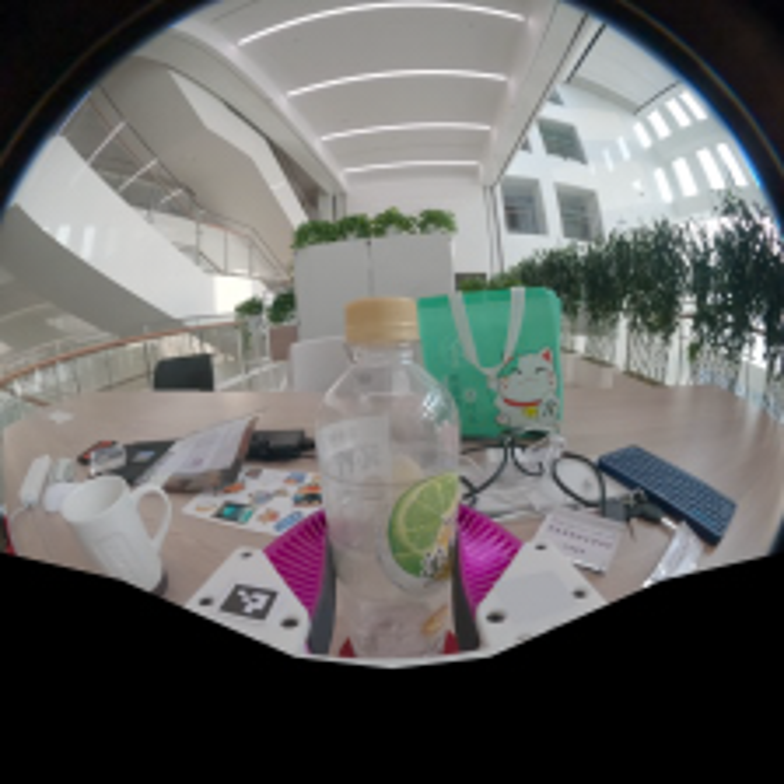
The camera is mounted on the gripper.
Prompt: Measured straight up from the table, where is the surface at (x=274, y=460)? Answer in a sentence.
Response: It's 0.000 m up.

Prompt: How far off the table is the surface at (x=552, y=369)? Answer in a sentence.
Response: Its height is 0.134 m.

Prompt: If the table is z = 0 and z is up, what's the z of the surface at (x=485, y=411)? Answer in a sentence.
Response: Its height is 0.060 m.

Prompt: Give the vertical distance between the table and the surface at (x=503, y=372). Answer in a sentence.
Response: It's 0.128 m up.

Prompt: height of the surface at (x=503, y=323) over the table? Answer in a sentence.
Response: Its height is 0.206 m.

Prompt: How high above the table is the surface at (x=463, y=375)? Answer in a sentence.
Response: It's 0.119 m up.

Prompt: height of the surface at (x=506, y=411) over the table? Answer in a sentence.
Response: Its height is 0.063 m.

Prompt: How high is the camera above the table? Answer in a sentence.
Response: The camera is at 0.223 m.

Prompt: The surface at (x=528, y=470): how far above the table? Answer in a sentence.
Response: It's 0.022 m up.

